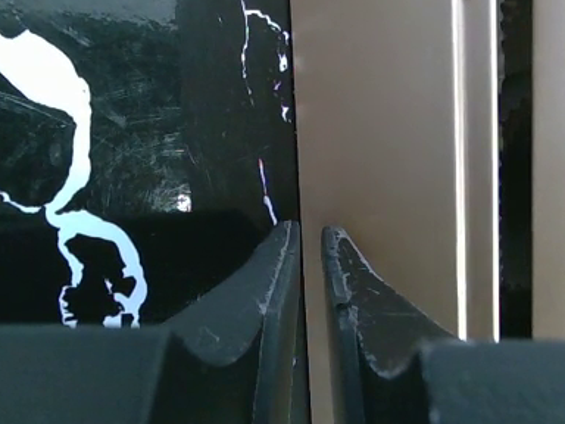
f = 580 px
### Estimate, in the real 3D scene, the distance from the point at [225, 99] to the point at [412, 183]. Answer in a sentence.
The distance is about 5.1 centimeters.

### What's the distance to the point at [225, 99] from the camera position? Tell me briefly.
About 14.4 centimeters.

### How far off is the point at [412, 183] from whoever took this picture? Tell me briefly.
Depth: 13.3 centimeters.

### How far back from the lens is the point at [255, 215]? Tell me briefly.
Around 15.5 centimeters.

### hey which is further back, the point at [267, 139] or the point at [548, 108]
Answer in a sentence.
The farther one is the point at [267, 139].

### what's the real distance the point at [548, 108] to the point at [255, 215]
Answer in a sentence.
They're about 7.7 centimeters apart.

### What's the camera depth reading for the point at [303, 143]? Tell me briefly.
15.8 centimeters or so.

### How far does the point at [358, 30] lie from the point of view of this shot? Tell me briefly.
13.8 centimeters, roughly.

